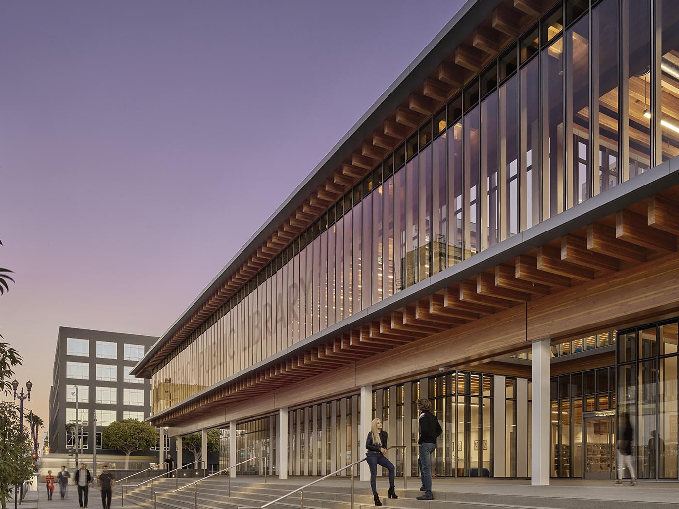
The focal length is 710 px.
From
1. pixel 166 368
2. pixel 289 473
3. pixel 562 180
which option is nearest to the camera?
pixel 562 180

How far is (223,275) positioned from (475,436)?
17943 millimetres

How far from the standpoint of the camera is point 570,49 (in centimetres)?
1375

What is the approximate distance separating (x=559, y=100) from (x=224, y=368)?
31120 millimetres

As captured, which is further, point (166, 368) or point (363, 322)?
point (166, 368)

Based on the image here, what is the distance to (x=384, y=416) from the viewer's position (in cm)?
2888

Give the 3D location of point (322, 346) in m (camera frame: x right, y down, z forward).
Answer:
(-0.57, 3.09, 23.84)

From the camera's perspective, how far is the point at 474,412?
2524 cm

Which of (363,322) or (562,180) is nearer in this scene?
(562,180)

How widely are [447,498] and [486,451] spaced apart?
1187cm

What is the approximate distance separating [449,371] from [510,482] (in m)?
3.72

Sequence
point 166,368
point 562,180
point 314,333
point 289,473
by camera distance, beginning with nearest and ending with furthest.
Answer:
point 562,180 → point 314,333 → point 289,473 → point 166,368

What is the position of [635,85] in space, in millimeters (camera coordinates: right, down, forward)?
(5154, -2942, 12166)

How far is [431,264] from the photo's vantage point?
1930 centimetres

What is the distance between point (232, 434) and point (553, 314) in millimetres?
27118

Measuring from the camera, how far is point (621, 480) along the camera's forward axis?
15753 mm

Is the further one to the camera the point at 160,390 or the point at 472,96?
the point at 160,390

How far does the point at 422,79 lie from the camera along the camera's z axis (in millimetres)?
17858

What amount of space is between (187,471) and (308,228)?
1047 inches

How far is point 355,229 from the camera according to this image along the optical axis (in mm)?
24578

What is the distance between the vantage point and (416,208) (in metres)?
20.2

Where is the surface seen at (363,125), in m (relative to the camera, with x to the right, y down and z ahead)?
(0.72, -3.75, 20.60)

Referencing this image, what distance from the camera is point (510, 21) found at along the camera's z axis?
15.2 metres
